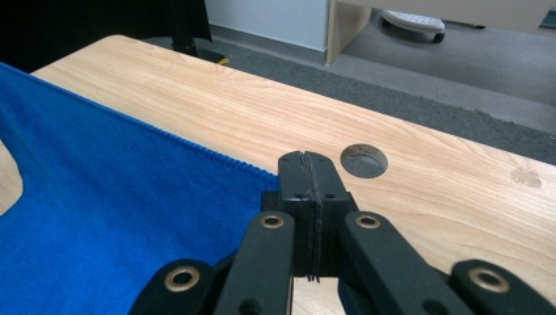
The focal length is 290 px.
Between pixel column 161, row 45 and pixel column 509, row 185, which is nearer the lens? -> pixel column 509, row 185
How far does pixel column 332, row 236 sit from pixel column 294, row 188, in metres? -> 0.017
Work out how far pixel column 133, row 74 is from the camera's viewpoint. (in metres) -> 0.456
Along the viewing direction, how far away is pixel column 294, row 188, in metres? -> 0.085
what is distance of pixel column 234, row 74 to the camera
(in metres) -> 0.438
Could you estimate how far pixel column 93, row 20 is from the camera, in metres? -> 1.271
